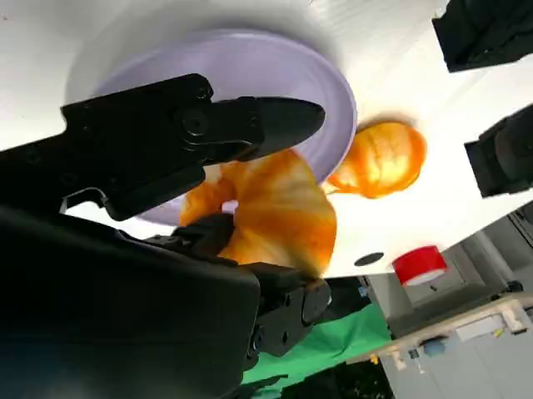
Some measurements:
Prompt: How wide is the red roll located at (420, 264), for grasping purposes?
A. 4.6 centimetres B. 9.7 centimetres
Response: B

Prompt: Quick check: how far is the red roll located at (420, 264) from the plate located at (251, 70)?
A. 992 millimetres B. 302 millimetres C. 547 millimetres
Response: C

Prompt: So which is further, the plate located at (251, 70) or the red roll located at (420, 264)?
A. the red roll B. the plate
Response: A

